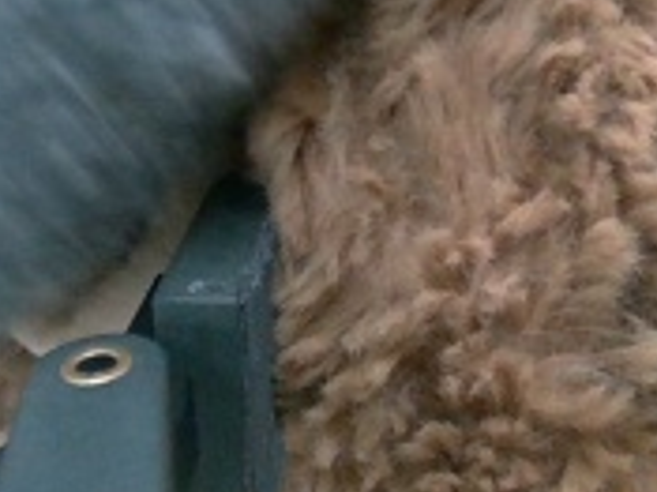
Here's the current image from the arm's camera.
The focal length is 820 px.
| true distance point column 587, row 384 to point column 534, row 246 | 14mm |
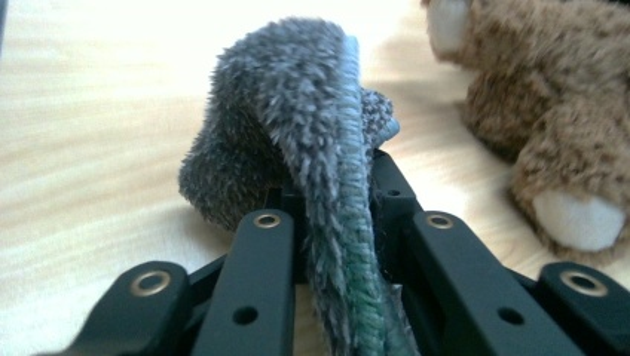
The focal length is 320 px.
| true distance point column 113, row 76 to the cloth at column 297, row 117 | 209mm |
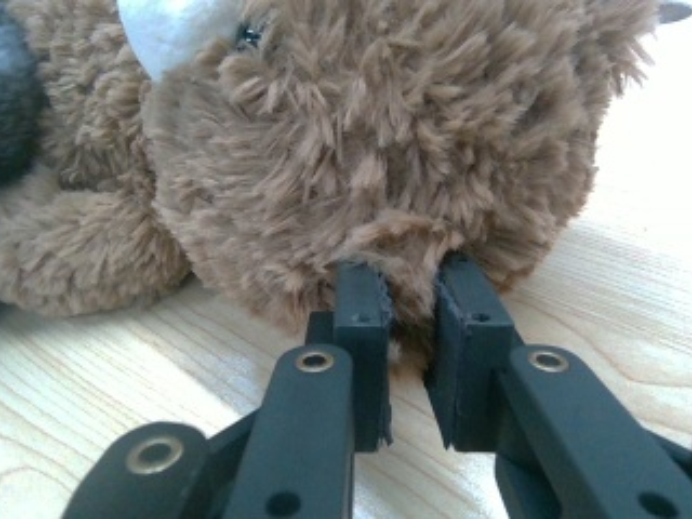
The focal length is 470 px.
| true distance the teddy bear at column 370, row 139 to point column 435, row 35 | 22mm |
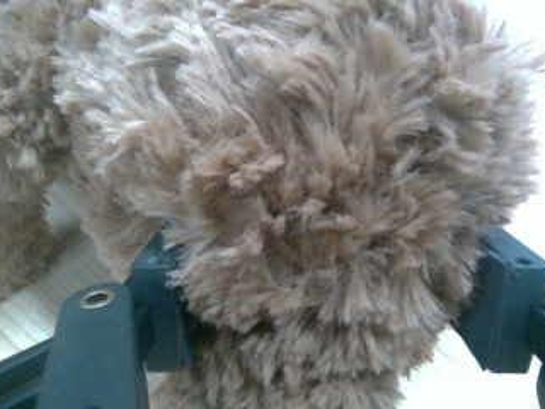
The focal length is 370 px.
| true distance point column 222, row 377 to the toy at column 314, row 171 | 47mm |
